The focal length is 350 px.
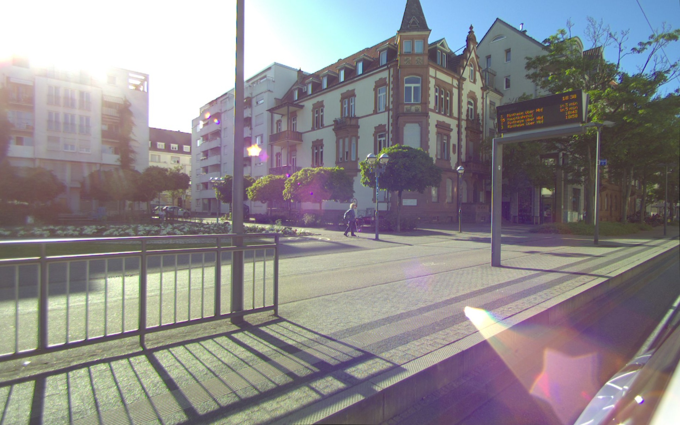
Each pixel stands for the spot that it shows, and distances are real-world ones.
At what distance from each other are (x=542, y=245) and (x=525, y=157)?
22.1m

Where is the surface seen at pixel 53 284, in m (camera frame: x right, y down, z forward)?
(-5.42, 1.40, 6.75)

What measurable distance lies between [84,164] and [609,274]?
51460mm

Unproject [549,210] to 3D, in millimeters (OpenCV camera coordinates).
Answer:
(22349, 200, 36776)

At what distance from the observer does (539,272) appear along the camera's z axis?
21.9 feet

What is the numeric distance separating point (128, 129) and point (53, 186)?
16.8 meters

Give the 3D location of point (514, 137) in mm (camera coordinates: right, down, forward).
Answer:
(3892, -1469, 7628)

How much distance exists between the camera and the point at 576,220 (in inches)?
986

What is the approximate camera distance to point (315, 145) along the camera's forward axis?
39297 mm

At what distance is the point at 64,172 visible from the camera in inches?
1642

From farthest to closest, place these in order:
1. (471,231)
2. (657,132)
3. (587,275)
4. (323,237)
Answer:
(657,132) > (471,231) > (323,237) > (587,275)

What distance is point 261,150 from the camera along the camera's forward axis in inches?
1893

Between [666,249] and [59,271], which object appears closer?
[59,271]

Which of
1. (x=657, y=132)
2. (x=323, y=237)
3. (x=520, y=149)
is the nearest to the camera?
(x=323, y=237)

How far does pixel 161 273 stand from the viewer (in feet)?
25.7

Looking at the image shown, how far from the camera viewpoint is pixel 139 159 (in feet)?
153

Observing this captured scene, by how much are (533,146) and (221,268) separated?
103 ft

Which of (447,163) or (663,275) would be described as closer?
(663,275)

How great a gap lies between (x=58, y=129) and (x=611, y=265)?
5112 cm

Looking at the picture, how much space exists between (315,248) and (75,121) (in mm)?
43238

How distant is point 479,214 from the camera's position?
3186 centimetres

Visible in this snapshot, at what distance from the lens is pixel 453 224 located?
27.2 m

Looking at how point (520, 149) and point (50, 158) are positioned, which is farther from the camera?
point (50, 158)
